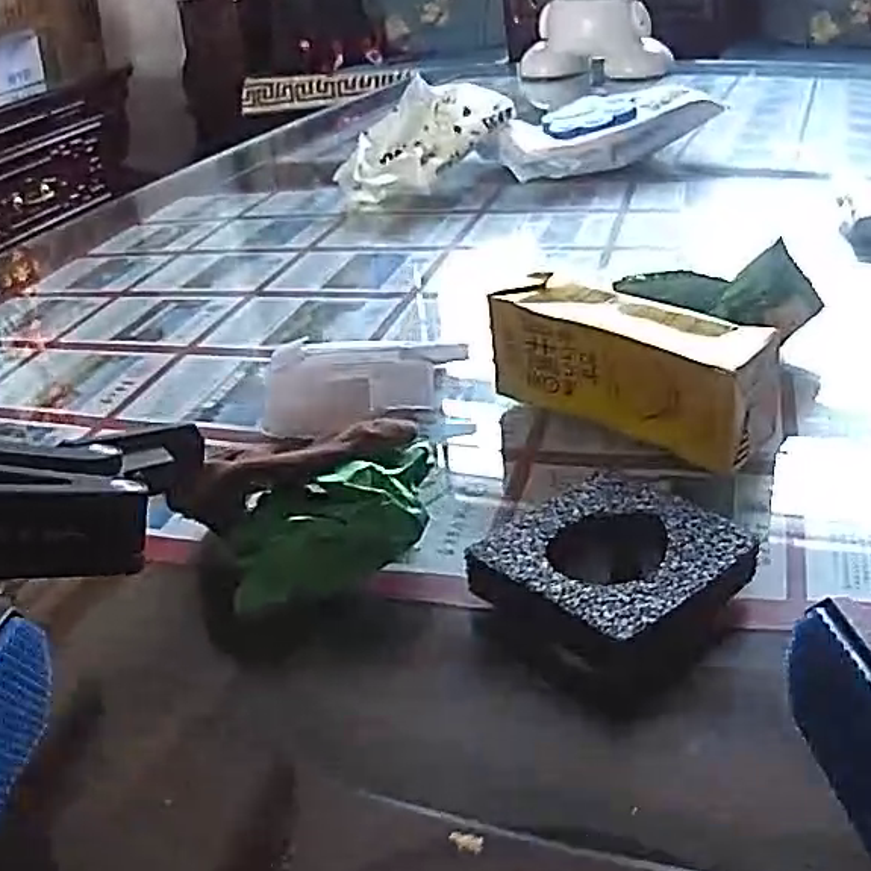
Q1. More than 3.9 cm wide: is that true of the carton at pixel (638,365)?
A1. yes

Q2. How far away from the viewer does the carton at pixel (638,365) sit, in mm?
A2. Roughly 342 mm.

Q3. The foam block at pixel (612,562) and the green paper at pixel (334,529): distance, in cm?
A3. About 8.7 cm.

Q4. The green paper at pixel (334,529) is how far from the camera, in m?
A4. That's 0.285 m.

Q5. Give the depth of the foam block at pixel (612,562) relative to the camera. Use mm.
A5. Maybe 281 mm.

